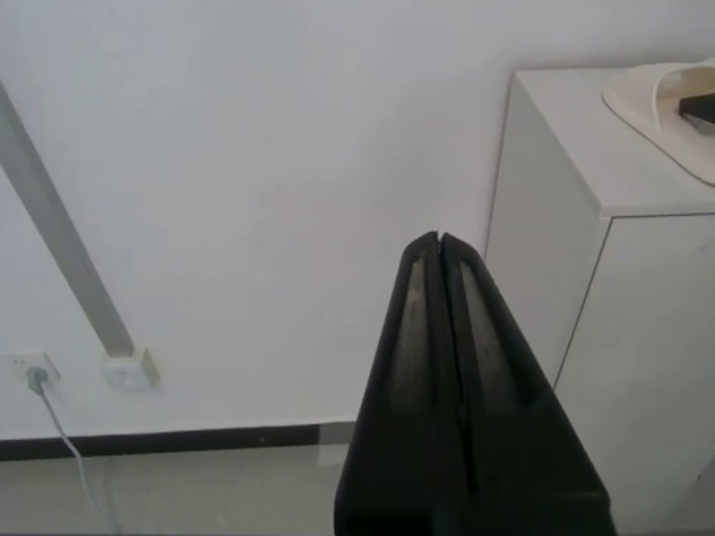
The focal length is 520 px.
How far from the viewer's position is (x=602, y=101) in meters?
0.551

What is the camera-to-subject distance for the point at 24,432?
116.5 centimetres

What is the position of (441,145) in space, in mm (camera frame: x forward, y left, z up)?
(716, -118, 171)

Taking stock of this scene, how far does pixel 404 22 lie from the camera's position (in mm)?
615

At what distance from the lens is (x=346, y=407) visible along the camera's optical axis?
1.120 meters

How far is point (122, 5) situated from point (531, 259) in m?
0.549

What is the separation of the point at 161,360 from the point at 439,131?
67.5 cm

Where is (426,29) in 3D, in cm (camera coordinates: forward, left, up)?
(62.1, -8.5, 28.9)

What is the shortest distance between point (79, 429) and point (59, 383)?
157mm

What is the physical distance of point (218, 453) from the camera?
1197mm

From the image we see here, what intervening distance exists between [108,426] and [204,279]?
50.8 centimetres

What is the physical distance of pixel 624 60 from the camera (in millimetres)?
638

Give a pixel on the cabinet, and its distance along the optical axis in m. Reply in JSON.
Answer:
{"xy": [684, 330], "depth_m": 0.486}

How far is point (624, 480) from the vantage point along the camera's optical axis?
716 millimetres

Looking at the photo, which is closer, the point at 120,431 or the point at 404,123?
the point at 404,123

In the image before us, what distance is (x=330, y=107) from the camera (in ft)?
2.246

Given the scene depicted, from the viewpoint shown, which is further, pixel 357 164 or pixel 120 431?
pixel 120 431

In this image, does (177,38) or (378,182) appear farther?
(378,182)
